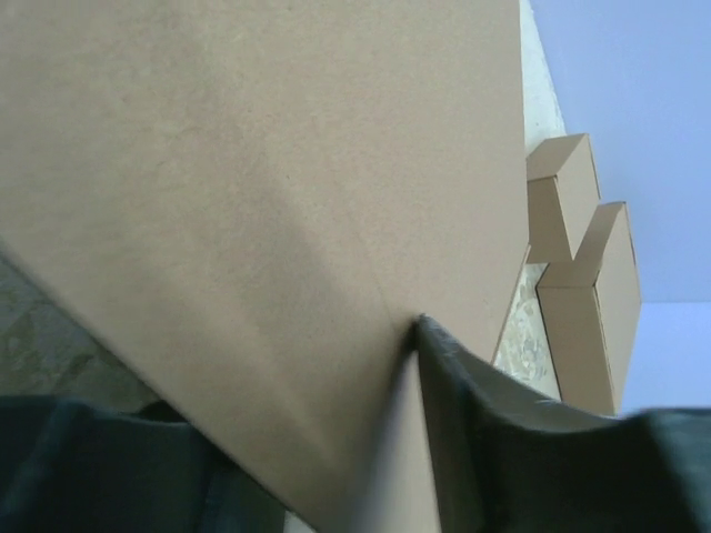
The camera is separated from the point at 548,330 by 51.6 cm.
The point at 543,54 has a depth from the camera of 59.3 cm.
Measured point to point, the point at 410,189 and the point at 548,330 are 44.2 cm apart.
